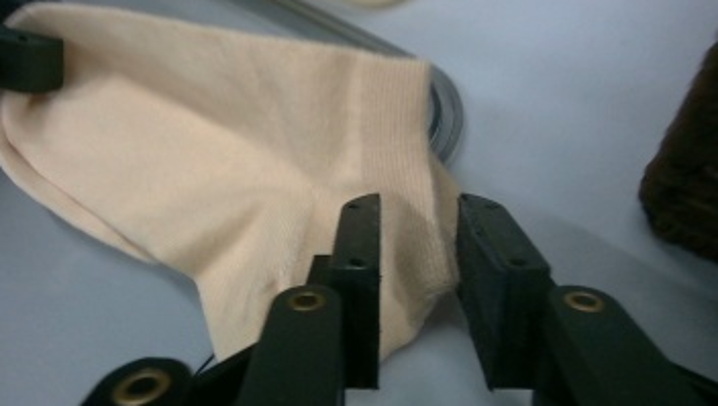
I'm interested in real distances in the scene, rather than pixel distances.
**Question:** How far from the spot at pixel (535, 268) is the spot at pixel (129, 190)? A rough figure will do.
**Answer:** Estimated: 12 centimeters.

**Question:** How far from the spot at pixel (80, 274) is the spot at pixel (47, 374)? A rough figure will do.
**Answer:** Estimated: 3 centimeters.

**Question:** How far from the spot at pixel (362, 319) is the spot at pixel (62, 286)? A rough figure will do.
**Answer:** Estimated: 13 centimeters.

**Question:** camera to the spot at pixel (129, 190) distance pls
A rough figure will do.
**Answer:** Close to 14 centimeters.

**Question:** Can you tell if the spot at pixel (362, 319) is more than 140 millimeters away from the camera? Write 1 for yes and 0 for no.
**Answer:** 0

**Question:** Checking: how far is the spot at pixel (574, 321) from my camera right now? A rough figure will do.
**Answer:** About 6 centimeters from the camera.

